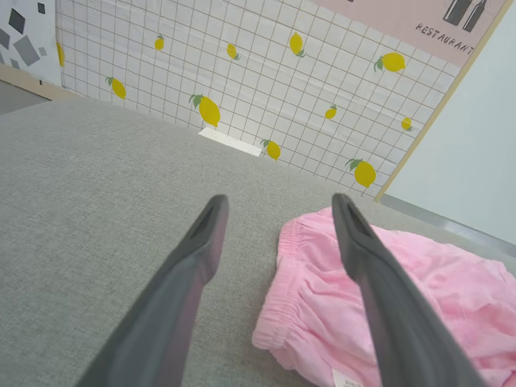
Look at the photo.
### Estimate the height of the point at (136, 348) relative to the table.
About 5.1 inches

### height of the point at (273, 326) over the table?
About 1.3 inches

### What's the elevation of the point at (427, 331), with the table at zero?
About 5.8 inches

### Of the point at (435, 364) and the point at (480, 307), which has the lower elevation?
The point at (480, 307)

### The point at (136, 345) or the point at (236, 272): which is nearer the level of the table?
The point at (236, 272)

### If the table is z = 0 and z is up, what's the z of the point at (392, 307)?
About 5.7 inches

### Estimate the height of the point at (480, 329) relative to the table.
About 1.0 inches

